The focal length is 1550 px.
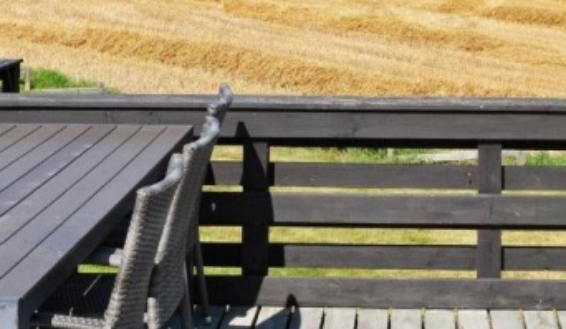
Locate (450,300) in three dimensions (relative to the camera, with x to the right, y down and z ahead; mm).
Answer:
(628, 508, 5809)

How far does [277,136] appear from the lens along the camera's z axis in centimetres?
574

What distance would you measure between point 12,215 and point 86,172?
0.65m

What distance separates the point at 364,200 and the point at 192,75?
14.8 m

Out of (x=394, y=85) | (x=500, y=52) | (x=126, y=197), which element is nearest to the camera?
(x=126, y=197)

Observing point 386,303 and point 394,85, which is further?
point 394,85

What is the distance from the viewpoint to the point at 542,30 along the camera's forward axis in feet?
90.3

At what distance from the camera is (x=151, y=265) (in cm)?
385

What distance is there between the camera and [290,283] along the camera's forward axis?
5.83 m

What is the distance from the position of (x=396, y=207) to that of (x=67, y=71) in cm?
1372

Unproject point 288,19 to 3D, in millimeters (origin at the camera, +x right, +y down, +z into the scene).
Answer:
(110, -2795, 29701)

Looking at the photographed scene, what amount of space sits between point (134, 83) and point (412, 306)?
1278 centimetres

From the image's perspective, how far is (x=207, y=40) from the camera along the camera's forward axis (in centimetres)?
2479

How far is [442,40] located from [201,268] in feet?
68.8

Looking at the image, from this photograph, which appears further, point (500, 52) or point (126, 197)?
point (500, 52)

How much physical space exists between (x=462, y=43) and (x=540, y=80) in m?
5.24

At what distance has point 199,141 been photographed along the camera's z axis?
4299 mm

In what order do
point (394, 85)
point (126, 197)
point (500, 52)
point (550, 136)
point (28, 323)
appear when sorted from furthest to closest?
point (500, 52), point (394, 85), point (550, 136), point (126, 197), point (28, 323)

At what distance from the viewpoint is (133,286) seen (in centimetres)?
371

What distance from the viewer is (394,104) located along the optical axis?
566cm

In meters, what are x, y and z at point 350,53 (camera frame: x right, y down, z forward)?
(1.02, -1.69, 23.55)

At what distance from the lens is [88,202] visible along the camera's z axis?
4.26 m

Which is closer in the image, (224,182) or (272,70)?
(224,182)
